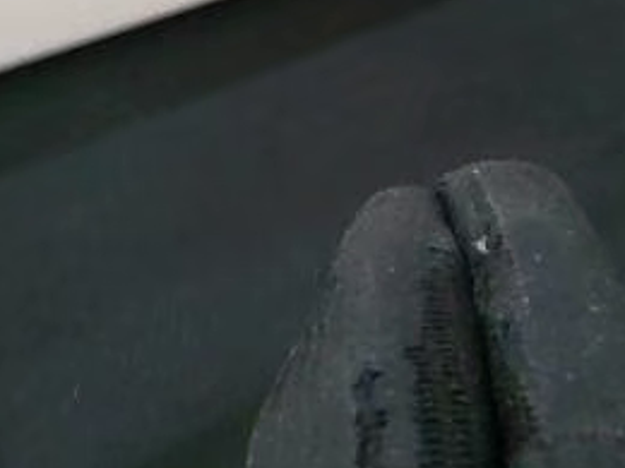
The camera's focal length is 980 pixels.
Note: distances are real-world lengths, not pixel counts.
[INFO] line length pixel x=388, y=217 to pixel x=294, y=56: 12.1 centimetres
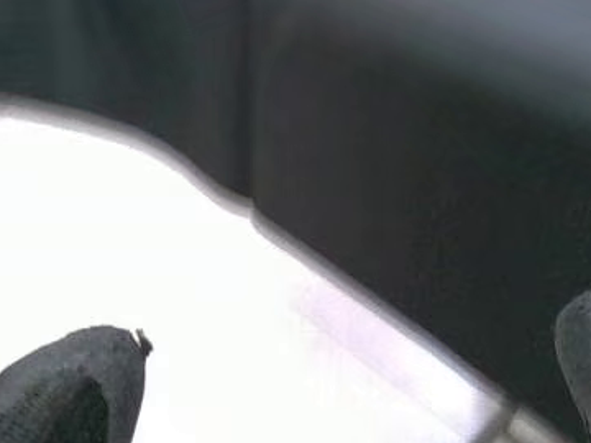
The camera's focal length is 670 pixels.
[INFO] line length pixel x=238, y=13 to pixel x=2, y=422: 22.0 centimetres
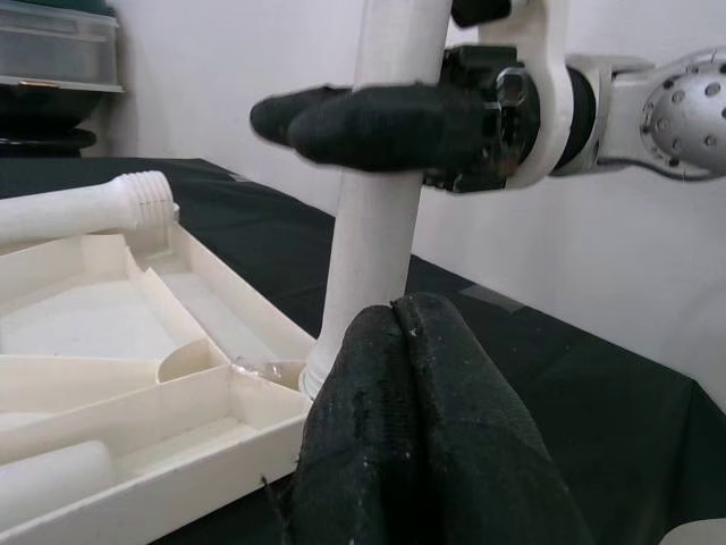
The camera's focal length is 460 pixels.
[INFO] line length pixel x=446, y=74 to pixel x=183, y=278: 29.0 centimetres
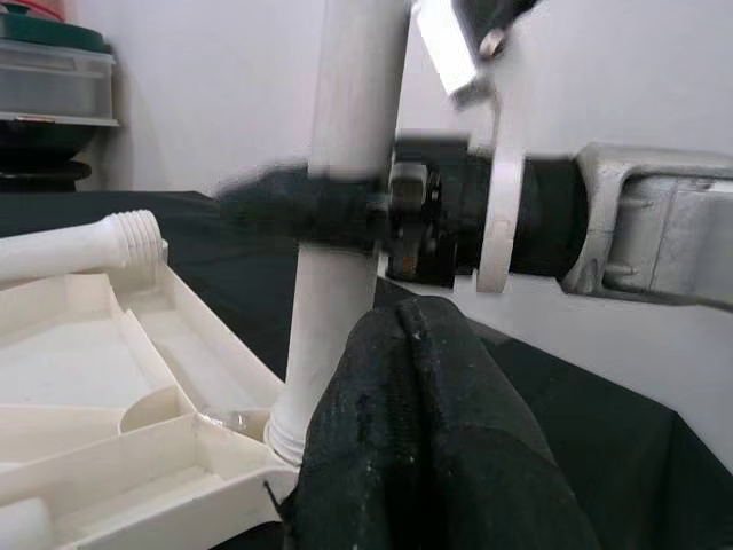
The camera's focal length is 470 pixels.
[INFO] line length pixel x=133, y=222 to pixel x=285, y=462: 29.0 centimetres
